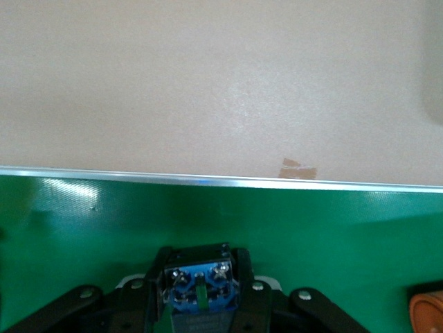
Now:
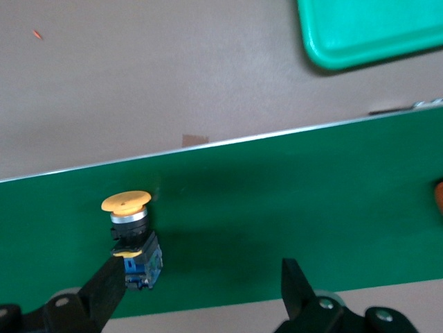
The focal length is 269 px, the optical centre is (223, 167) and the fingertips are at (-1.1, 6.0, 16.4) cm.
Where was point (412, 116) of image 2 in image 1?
out of view
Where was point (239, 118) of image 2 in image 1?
[360, 153]
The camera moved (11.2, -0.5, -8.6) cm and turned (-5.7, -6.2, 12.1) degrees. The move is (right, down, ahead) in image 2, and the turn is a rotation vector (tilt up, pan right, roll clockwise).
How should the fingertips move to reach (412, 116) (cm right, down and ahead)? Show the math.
Same point in image 1: out of view, so can't triangulate
Depth ≈ 21.2 cm
Right of the camera ≈ 15.1 cm
Down from the camera ≈ -4.0 cm
Offset = (right, down, depth) − fingertips = (15.1, -4.0, 21.2) − (-1.1, 6.0, 16.4) = (16.2, -10.0, 4.8) cm
Between the fingers? no
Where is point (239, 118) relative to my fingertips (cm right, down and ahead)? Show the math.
Same point in image 1: (360, 153)
Lens distortion: small
With the camera's turn undone = (360, 153) rotated by (5.7, 6.2, -12.1) degrees = (392, 90)
Disparity in x = 392 − 239 = 153 px
Pixels from centre = 392 − 223 = 169 px
Depth = (focal length × move right − pixels from centre × move ahead) / disparity = (269 × 11.2 − 169 × (-8.6)) / 153 = (3012.8 − (-1453.4)) / 153 = 4466.2 / 153 = 29.2 cm
Right of the camera = (x − centre x) × depth / focal length = (239 − 223) × 29.2 / 269 = 1.7 cm
Down from the camera = (y − centre y) × depth / focal length = (118 − 167) × 29.2 / 269 = -5.3 cm
Offset = (right, down, depth) − fingertips = (1.7, -5.3, 29.2) − (-1.1, 6.0, 16.4) = (2.8, -11.3, 12.8) cm
Between the fingers? no
